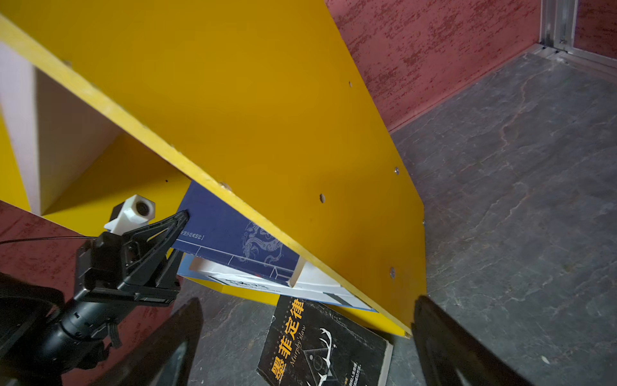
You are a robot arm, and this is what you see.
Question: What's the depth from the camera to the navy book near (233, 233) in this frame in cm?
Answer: About 21.4 centimetres.

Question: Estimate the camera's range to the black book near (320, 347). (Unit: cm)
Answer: About 34.0 centimetres.

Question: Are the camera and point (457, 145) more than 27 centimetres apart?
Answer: Yes.

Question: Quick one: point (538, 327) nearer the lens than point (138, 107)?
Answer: No.

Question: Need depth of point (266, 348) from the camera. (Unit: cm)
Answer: About 39.8 centimetres.

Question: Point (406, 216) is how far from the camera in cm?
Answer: About 29.3 centimetres.

